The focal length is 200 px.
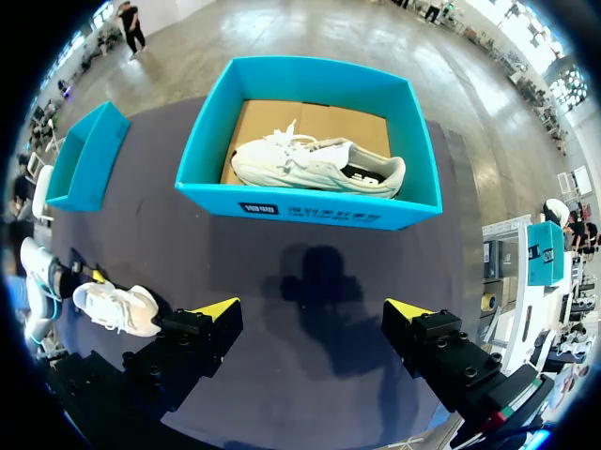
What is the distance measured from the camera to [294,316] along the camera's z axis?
1.080 ft

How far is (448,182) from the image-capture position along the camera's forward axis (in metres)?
0.417

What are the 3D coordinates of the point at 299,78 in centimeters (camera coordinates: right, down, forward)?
(-3.1, -32.0, 32.4)

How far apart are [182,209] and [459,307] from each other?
672 mm

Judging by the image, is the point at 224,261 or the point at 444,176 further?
the point at 444,176

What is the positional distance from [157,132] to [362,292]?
639 mm

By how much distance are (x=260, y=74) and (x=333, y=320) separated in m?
0.515

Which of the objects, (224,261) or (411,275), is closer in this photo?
(224,261)

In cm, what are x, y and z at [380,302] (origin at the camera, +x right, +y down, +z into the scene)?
(13.0, 13.9, 34.9)

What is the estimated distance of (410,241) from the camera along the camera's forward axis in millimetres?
376

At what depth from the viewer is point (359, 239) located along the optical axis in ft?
1.197

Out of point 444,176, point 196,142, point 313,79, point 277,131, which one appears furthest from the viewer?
point 444,176

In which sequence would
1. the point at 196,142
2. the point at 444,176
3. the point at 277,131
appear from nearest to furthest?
the point at 196,142, the point at 277,131, the point at 444,176

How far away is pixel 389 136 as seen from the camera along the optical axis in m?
0.405

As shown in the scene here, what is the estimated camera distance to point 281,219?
349 mm

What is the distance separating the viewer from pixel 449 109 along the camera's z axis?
1.538 meters

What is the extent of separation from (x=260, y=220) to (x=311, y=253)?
109 mm

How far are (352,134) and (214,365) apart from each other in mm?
452

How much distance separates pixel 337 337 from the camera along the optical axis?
33.0 centimetres

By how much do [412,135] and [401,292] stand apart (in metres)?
0.306

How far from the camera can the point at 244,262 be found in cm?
33.6

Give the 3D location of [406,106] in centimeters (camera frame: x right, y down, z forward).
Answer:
(18.8, -25.3, 31.2)

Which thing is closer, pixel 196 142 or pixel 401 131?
pixel 196 142
